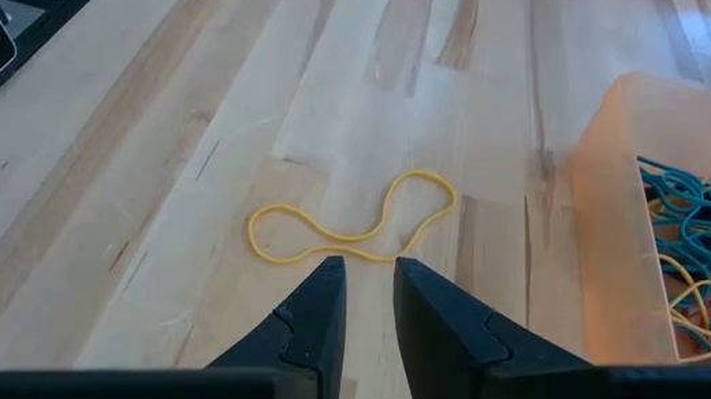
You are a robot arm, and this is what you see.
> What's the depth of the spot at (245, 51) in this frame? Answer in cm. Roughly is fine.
34
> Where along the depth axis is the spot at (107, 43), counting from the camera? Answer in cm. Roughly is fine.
32
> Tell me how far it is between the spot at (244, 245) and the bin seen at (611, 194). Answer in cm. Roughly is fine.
22
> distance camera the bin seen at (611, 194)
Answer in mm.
267
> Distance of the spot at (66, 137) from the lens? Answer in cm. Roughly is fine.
27
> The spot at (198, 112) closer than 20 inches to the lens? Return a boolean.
True
